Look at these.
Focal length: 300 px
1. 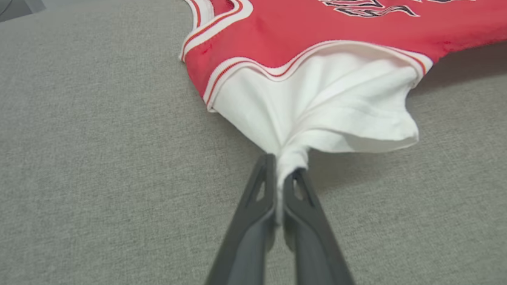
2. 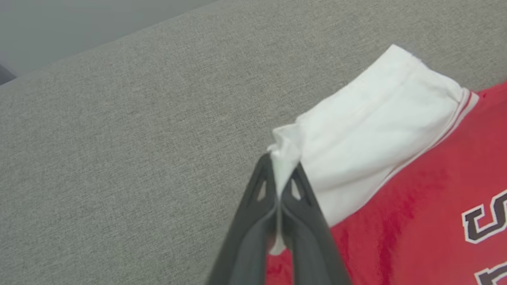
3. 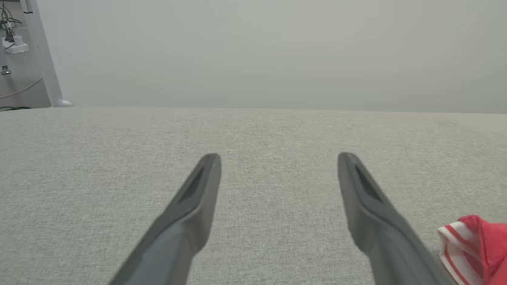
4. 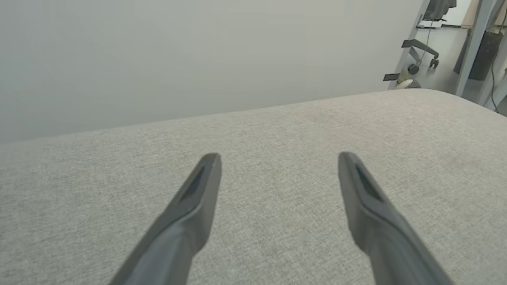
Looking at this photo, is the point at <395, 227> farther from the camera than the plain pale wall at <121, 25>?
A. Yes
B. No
B
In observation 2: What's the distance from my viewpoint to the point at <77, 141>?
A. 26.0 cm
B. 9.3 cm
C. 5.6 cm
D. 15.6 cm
A
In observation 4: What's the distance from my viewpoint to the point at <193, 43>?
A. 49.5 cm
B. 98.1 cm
A
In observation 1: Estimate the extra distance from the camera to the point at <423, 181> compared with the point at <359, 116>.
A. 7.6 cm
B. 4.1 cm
B
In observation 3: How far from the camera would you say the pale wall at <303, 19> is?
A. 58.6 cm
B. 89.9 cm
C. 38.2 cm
A
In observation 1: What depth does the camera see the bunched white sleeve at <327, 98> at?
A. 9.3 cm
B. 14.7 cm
B
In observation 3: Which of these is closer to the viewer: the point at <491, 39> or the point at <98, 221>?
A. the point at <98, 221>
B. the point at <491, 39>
A
